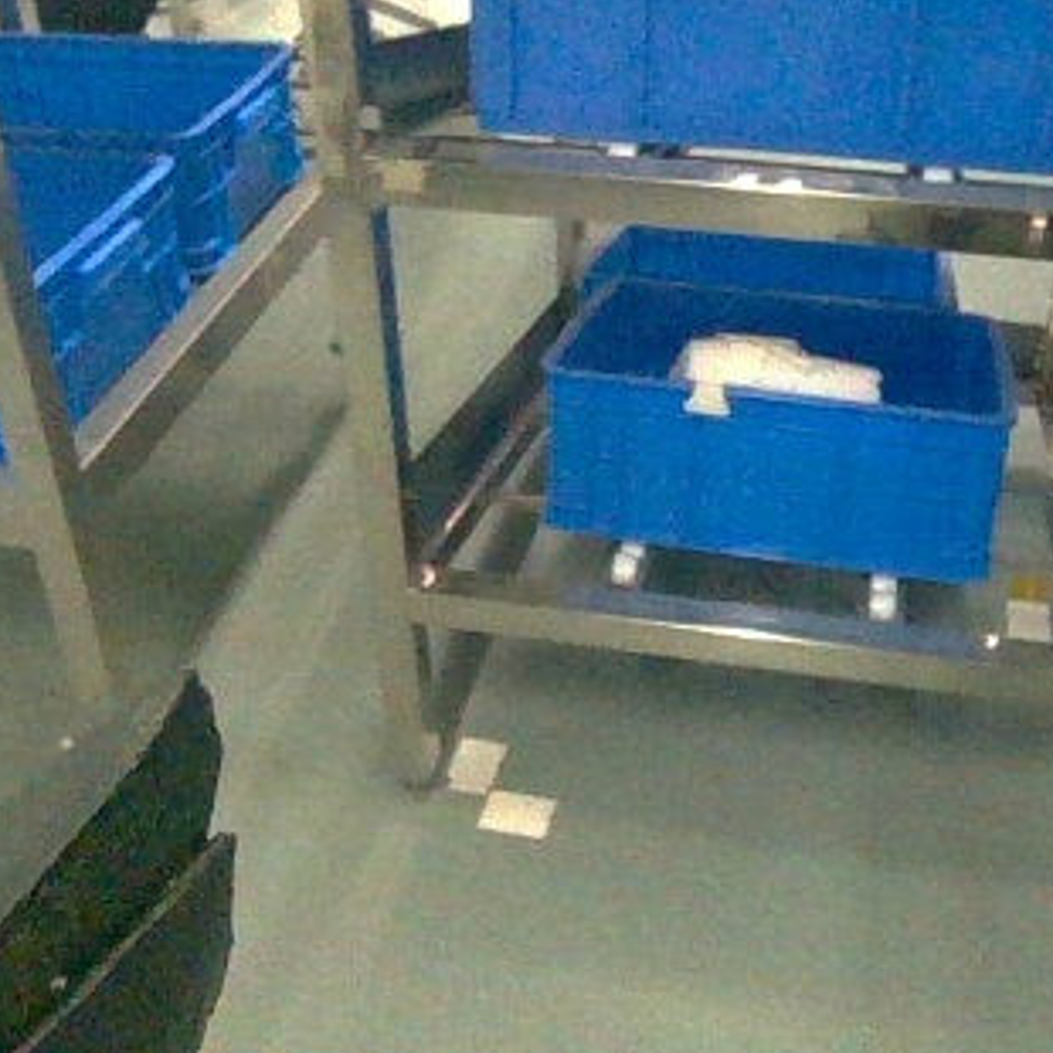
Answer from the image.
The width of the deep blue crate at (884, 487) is 0.40m.
